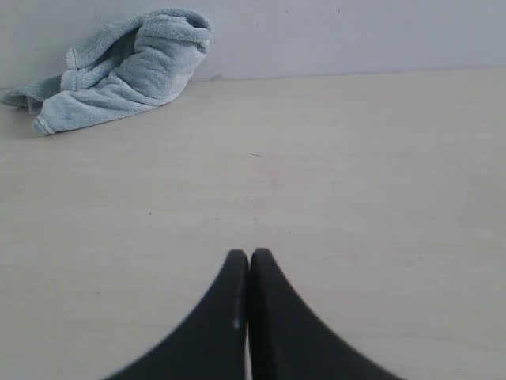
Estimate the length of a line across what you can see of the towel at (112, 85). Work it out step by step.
Physical size ≈ 15.5 cm
Endpoints: (96, 32), (122, 118)
Apparent size = √((122 − 96)² + (118 − 32)²) = 90 px
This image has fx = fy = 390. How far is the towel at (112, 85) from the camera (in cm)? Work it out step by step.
Depth = focal length × physical size / apparent size = 390 × 15.5 / 90 = 67.2 cm
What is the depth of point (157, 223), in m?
0.394
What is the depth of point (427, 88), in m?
0.570
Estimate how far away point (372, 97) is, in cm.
56.7
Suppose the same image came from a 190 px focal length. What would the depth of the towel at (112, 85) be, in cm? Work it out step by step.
Depth = focal length × physical size / apparent size = 190 × 15.5 / 90 = 32.7 cm
